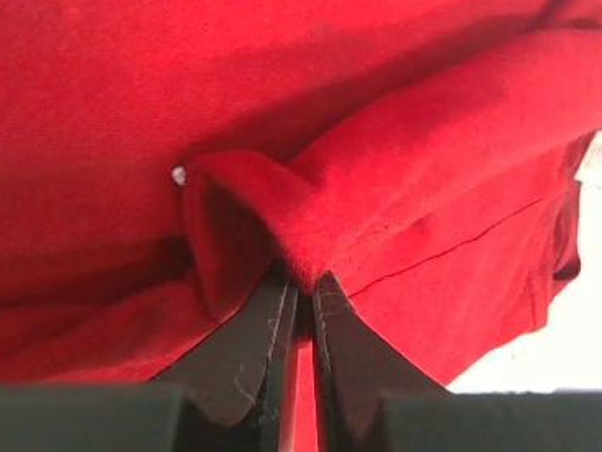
camera range to the spot at pixel (220, 203):
5 inches
the spot at pixel (308, 23) camera depth:
6 inches
the spot at pixel (579, 107) distance from lens:
7 inches
less depth (the spot at pixel (169, 235) vs the spot at pixel (471, 354)):
the spot at pixel (169, 235)
